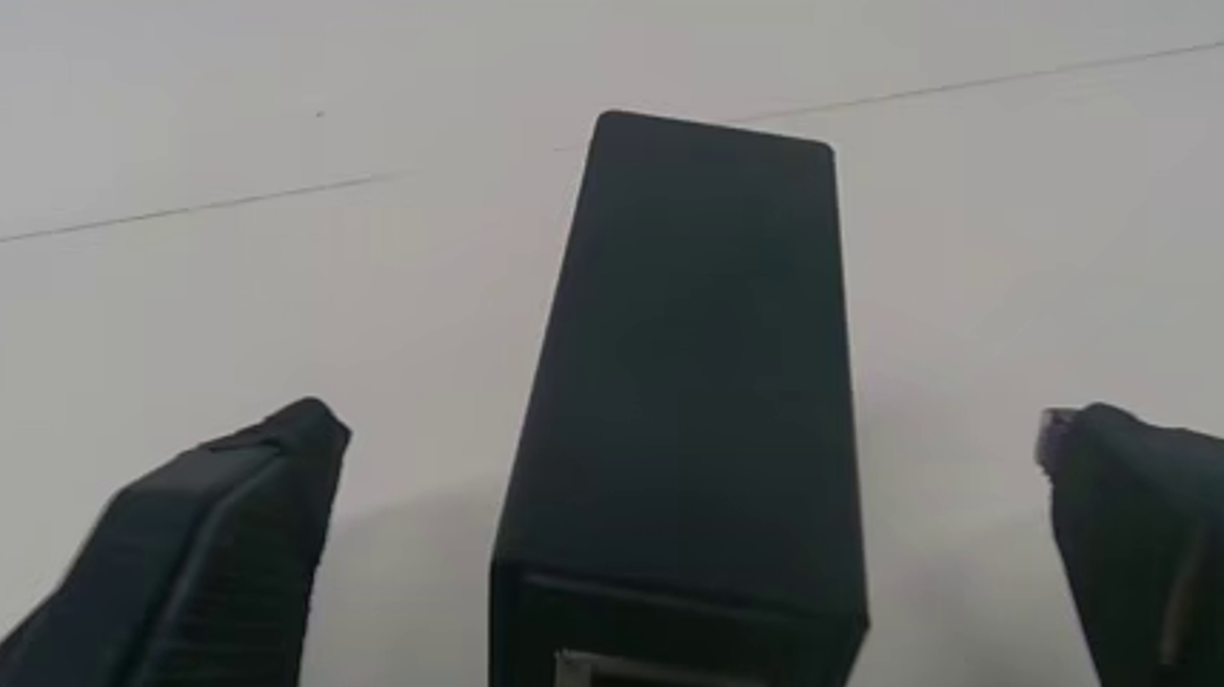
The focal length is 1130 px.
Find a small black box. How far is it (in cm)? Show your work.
Position in the image: (686, 517)
Edge pixels: (497, 541), (867, 595)
Span in pixels = √((867 − 497)² + (595 − 541)²) = 374 px
Actual span ≈ 2.2 cm
Depth = focal length × actual span / span in pixels = 1130 × 2.2 / 374 = 6.6 cm
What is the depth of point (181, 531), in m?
0.071
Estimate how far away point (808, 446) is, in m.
0.076
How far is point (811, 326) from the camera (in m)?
0.087
